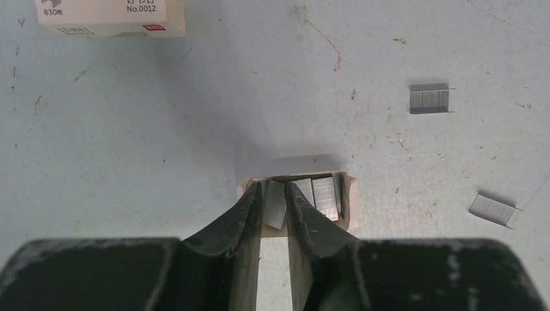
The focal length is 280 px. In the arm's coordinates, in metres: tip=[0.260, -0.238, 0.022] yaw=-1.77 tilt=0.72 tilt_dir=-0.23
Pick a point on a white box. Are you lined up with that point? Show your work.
White box: pixel (138, 19)
Spot straight below the gripper: (273, 185)
Gap right in the picture ≈ -0.058 m
Gap up in the picture ≈ 0.081 m
Picture right, in the arm's axes = (cos(yaw), sin(yaw)) = (cos(-1.77), sin(-1.77)) = (-0.198, -0.980)
Picture up, in the arm's axes = (-sin(yaw), cos(yaw)) = (0.980, -0.198)
Move = gap right · picture right + gap up · picture up = -0.058 · (-0.198, -0.980) + 0.081 · (0.980, -0.198) = (0.091, 0.041) m
Target = tip + move = (0.260, -0.238) + (0.091, 0.041) = (0.351, -0.197) m
Length of the move = √(0.091² + 0.041²) = 0.100 m
Lined up (within 0.02 m)? 0.100 ≥ 0.02, so no
